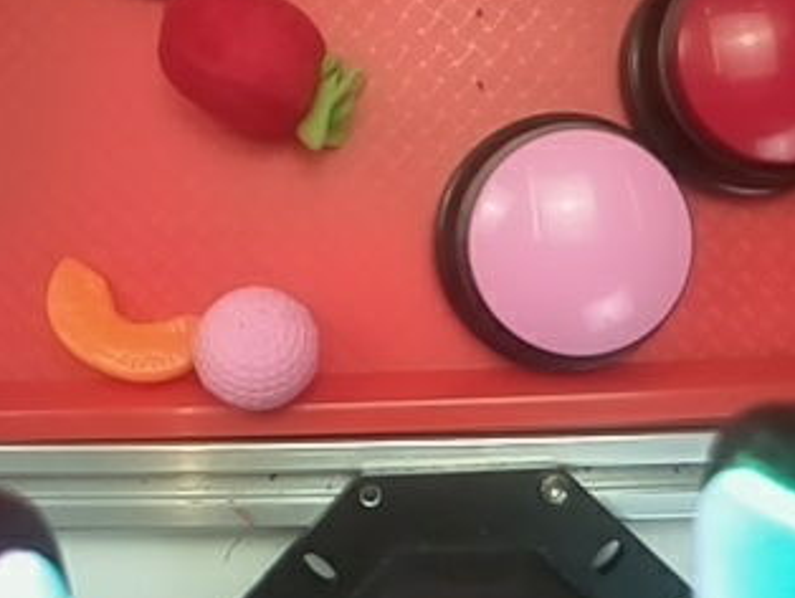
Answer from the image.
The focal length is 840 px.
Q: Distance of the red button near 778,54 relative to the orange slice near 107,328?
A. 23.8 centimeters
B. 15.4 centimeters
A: A.
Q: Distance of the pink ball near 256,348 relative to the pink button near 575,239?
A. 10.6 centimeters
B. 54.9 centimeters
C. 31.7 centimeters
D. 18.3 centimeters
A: A.
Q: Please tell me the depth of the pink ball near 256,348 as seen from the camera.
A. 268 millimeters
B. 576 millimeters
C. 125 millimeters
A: A.
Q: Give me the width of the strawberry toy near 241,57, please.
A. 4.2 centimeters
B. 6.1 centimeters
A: A.
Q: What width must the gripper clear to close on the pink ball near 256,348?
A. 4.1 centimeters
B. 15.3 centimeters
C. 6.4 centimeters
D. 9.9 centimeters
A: A.
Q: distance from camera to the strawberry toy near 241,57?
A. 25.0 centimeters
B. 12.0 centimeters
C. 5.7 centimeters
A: A.
